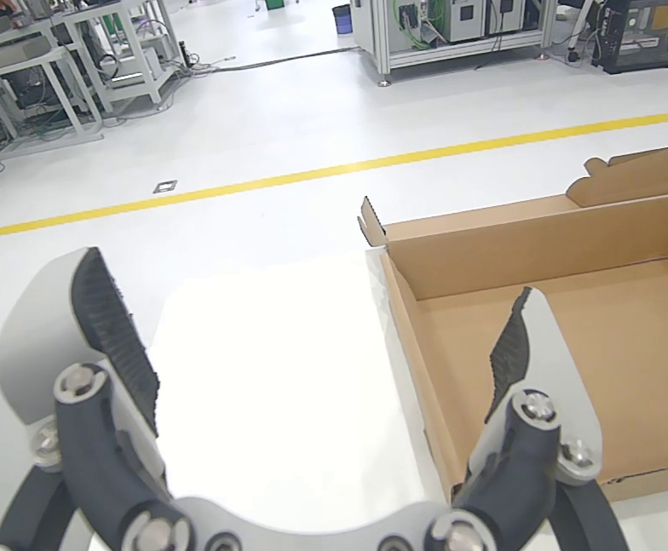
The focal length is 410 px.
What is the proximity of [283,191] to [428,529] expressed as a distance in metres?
2.03

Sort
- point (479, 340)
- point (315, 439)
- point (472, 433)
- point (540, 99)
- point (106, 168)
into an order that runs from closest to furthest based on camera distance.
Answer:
point (472, 433)
point (315, 439)
point (479, 340)
point (540, 99)
point (106, 168)

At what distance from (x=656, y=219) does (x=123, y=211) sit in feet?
7.46

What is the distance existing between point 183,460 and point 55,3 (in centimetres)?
439.5

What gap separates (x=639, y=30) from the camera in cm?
256.1

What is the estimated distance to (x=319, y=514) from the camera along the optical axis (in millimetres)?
282

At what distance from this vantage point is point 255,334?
0.41 meters

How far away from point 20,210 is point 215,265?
5.329 ft

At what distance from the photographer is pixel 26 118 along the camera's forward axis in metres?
3.52

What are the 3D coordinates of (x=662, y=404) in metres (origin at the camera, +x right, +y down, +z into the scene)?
(0.240, 0.094, 0.300)

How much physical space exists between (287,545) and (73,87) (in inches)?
160.55

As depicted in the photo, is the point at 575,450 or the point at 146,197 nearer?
the point at 575,450

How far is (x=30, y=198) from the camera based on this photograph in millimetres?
2438

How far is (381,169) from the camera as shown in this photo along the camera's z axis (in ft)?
6.70

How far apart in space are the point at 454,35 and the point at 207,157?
1922 mm

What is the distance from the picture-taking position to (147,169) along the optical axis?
2491mm

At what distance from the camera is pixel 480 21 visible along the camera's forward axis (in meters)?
2.81

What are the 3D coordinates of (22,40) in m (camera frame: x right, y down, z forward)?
(-2.535, -1.920, 3.016)

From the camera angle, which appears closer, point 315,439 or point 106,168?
point 315,439

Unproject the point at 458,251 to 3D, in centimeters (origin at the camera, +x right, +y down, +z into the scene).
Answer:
(12.0, -2.3, 39.9)

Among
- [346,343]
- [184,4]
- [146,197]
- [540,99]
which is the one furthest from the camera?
[184,4]

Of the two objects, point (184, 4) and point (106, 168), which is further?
point (184, 4)

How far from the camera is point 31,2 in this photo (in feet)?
10.03
